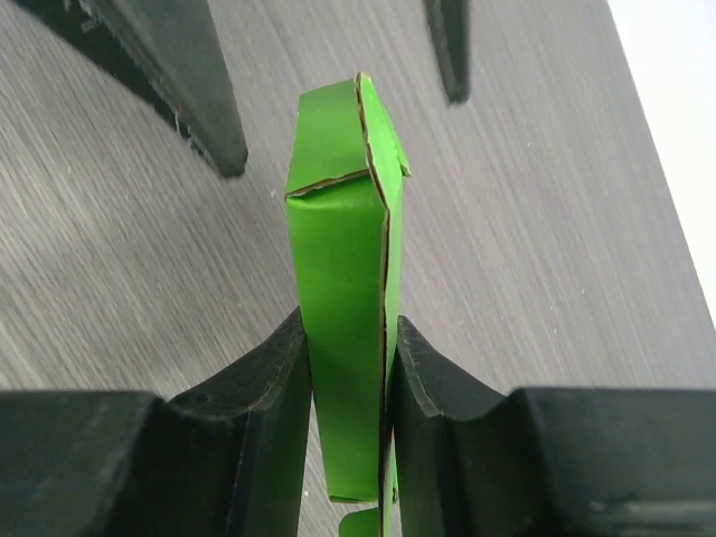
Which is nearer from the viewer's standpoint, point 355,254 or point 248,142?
point 355,254

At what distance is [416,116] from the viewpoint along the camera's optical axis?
331 millimetres

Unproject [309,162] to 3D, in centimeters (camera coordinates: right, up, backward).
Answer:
(-1.1, 2.3, -9.5)

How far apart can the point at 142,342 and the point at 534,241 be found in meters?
0.33

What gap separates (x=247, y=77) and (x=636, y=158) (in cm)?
48.6

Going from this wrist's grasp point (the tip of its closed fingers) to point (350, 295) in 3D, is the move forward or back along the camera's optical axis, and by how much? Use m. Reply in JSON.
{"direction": "back", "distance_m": 0.050}

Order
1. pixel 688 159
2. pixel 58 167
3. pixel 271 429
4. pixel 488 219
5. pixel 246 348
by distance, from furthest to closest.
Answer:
pixel 688 159, pixel 488 219, pixel 246 348, pixel 58 167, pixel 271 429

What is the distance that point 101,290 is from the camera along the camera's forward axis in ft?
0.68

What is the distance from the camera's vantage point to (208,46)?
0.12 m

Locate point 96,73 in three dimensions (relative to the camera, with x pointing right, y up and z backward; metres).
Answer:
(-0.130, 0.096, -0.214)

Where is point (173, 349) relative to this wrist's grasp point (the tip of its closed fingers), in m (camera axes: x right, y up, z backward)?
(-0.092, -0.023, -0.072)

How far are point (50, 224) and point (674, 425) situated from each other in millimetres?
235

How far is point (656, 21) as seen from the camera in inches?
20.68

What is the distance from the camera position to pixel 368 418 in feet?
0.40

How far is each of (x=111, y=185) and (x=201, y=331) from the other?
0.280 ft

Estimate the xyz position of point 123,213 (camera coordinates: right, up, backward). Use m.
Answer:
(-0.117, 0.027, -0.215)

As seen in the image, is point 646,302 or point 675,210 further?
point 675,210

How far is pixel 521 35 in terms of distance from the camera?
42.1 cm

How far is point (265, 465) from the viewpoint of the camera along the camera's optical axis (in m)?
0.07

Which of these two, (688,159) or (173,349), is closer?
(173,349)

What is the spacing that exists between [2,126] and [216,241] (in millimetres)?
104

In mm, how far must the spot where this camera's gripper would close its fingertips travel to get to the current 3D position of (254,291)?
114

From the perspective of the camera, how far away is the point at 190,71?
0.11 metres

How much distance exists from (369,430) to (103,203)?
0.565 ft

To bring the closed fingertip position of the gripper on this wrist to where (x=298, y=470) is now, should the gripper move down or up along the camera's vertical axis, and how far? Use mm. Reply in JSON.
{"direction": "down", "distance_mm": 28}

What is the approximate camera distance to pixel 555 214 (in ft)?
1.38

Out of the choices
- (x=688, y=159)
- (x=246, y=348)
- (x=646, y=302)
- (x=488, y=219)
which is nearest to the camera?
(x=246, y=348)
